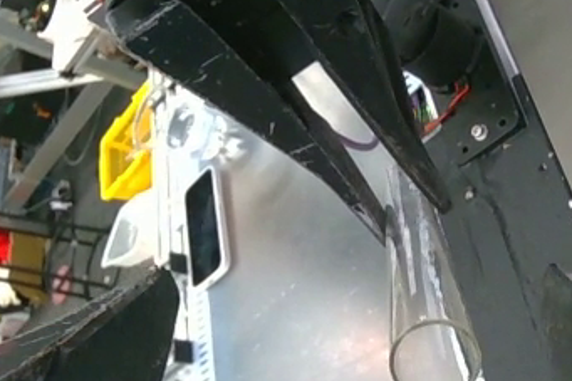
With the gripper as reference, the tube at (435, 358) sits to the right.
